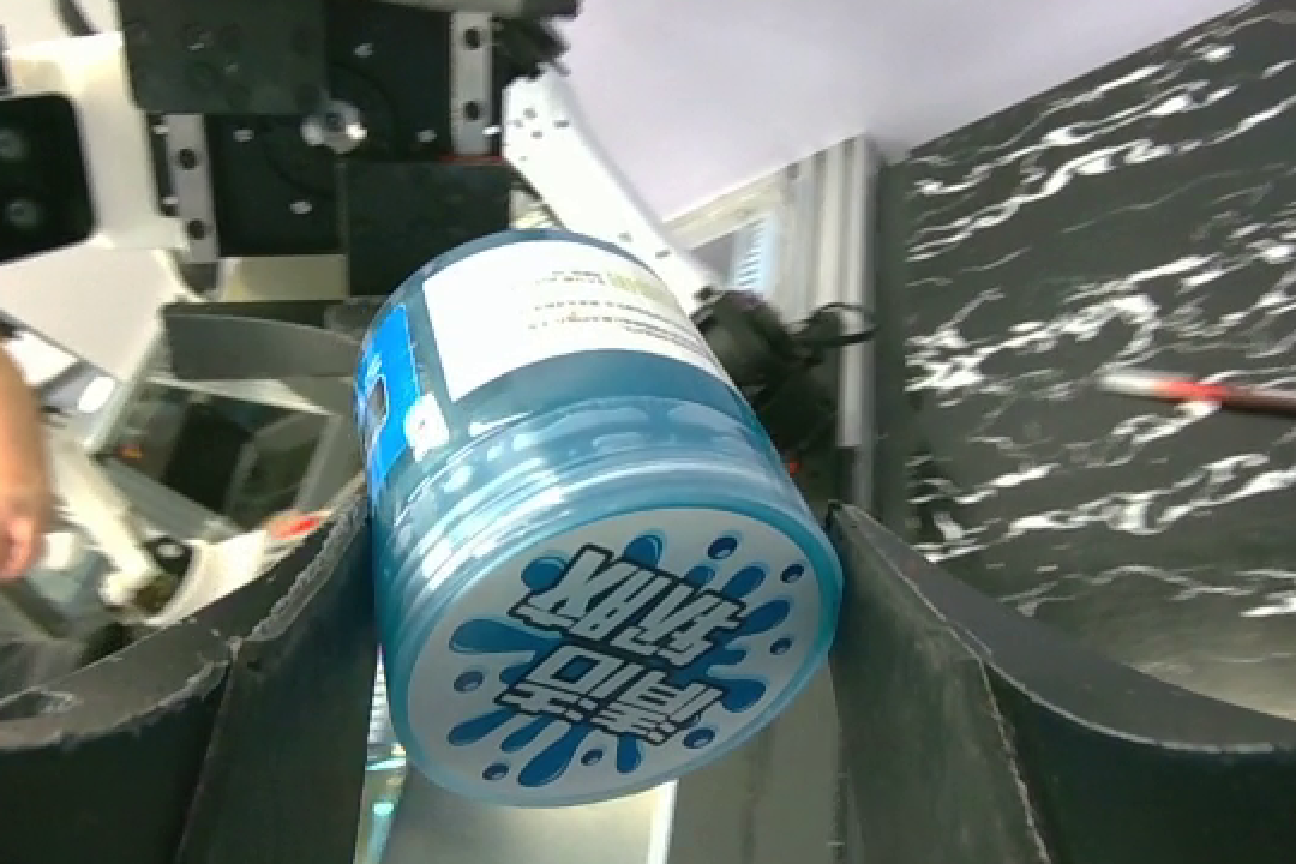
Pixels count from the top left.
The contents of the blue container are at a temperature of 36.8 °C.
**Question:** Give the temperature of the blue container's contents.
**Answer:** 36.8 °C

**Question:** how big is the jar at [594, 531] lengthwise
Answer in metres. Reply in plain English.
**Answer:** I make the jar at [594, 531] about 0.090 metres.

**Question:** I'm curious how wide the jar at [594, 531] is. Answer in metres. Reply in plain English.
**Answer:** 0.056 metres wide.

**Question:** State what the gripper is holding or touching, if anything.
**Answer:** The gripper is holding a translucent blue jar with a splash design on its lid.

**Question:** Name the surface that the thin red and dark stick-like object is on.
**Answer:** A black surface with white marbling

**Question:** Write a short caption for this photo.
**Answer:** Robot gripper at work near a marbled surface

